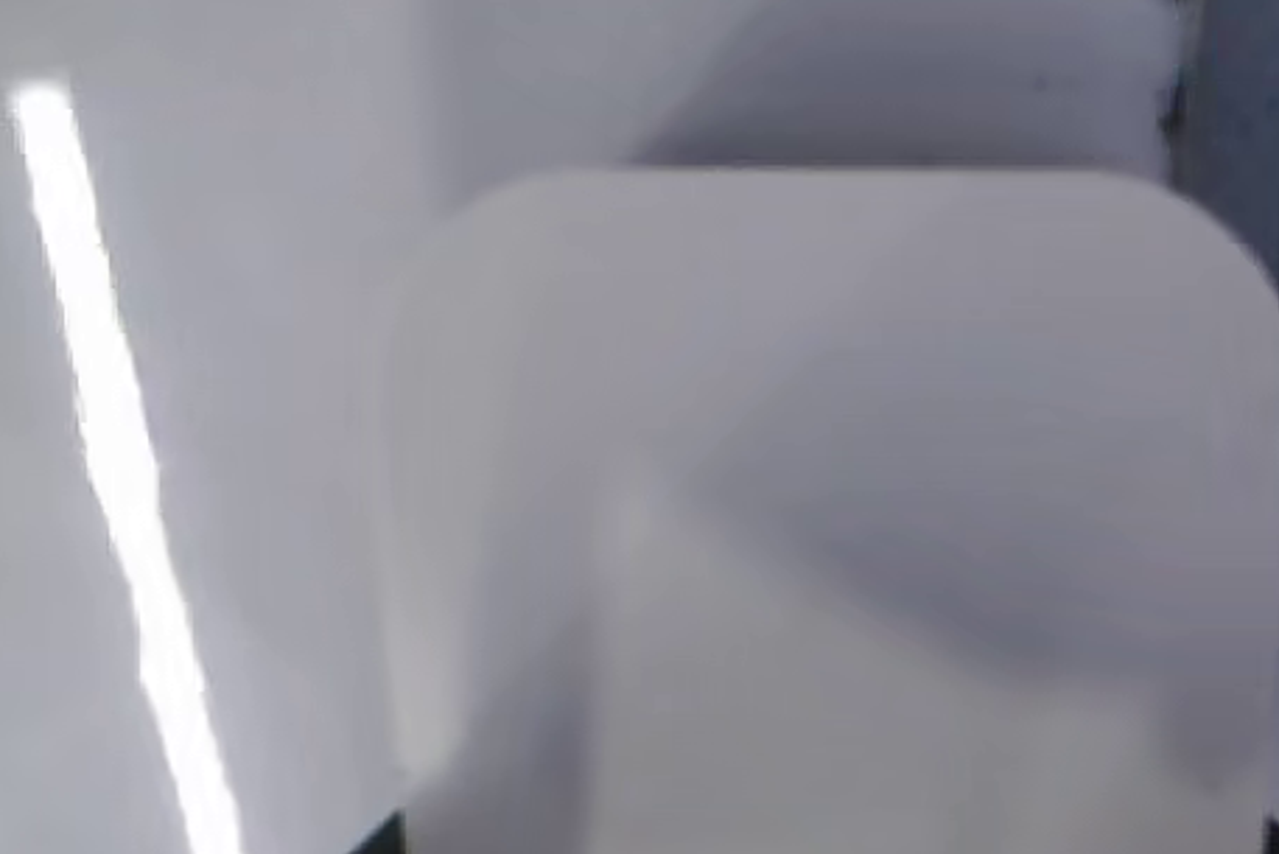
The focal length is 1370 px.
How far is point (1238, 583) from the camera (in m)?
0.092
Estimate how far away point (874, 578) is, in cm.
9.2
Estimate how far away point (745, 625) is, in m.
0.093
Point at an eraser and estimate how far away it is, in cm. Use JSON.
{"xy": [832, 620], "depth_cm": 9.3}
